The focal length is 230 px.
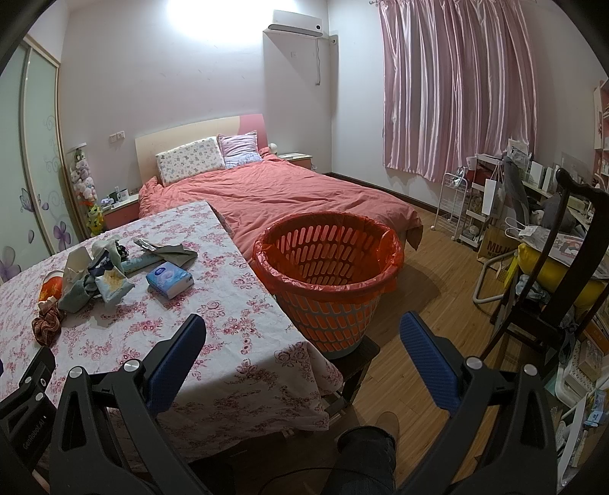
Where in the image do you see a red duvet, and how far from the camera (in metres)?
(286, 194), 1.493 metres

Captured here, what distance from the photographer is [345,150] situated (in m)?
3.136

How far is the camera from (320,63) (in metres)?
2.552

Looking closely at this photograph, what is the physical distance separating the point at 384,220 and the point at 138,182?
2377 millimetres

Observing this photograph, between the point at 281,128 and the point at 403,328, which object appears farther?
the point at 281,128

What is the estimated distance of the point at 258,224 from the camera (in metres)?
1.094

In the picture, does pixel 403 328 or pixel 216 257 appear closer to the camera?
pixel 403 328

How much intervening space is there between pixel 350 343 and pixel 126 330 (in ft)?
1.382

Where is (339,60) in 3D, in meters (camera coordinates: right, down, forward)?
(0.490, -2.650, 2.507)

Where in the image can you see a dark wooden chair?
(563,274)

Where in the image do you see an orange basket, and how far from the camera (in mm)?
[327,274], 621 mm

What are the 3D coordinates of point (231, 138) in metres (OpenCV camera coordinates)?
(-0.804, -1.197, 2.283)

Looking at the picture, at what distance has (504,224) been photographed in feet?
4.525

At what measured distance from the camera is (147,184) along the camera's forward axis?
1.804m

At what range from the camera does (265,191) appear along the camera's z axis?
1568mm

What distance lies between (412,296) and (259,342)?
1281 millimetres

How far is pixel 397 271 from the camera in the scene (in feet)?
1.177

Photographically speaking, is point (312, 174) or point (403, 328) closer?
point (403, 328)

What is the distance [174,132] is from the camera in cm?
194.0

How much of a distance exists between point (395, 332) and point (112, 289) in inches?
46.17
